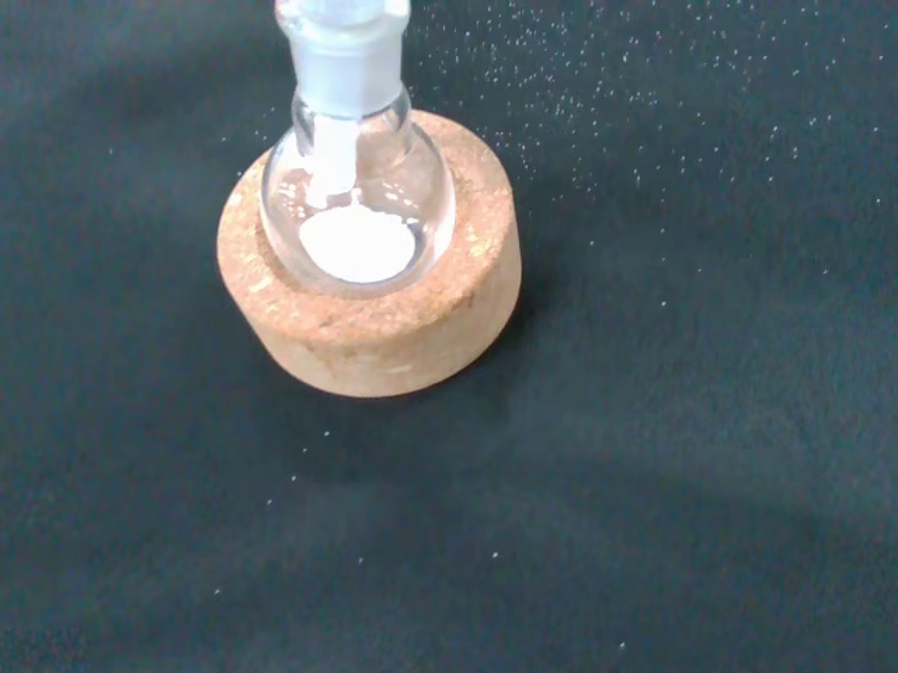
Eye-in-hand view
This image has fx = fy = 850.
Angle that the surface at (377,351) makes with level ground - 88°
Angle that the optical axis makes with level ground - 57°
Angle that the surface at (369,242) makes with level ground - 53°
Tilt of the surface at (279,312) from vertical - 87°
